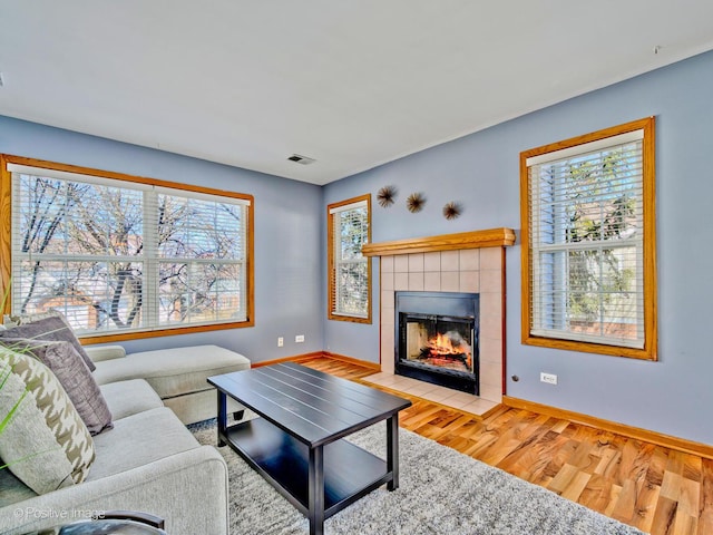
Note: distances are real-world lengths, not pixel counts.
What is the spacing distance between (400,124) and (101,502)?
10.5 feet

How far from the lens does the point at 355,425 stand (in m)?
1.68

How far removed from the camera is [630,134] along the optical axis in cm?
255

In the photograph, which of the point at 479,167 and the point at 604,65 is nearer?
the point at 604,65

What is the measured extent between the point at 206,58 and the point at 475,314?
2.98 meters

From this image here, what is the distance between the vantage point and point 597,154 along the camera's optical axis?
2.75 metres

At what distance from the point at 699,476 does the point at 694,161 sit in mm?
1934

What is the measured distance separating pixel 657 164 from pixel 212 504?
10.7 feet

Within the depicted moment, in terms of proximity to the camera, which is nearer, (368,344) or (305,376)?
(305,376)

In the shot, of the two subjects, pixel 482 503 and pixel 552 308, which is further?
pixel 552 308

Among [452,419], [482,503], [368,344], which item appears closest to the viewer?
[482,503]

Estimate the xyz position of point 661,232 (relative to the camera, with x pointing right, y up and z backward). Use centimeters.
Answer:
(210, 24, -242)

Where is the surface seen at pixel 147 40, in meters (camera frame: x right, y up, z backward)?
(-1.22, 1.32, -2.05)

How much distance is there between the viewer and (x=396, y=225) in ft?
13.9

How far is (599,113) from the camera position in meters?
2.69

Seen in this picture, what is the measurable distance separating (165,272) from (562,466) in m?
3.92

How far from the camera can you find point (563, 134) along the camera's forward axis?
288 cm

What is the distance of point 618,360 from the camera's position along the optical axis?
8.43 ft

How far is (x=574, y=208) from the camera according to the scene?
2.88m

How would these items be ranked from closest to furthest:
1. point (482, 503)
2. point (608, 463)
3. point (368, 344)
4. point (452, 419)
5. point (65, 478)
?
point (65, 478), point (482, 503), point (608, 463), point (452, 419), point (368, 344)

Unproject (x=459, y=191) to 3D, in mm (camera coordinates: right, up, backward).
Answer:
(1053, 780, -3588)

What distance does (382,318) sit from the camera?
4.25 metres

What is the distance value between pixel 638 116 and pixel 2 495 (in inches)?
151
